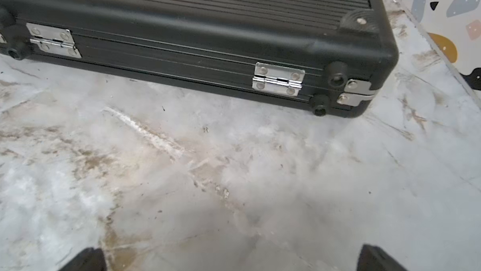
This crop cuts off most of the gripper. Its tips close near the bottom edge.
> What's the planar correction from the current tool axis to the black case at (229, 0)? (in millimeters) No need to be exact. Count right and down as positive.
(-4, -68)
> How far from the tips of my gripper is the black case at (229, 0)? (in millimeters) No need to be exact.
145
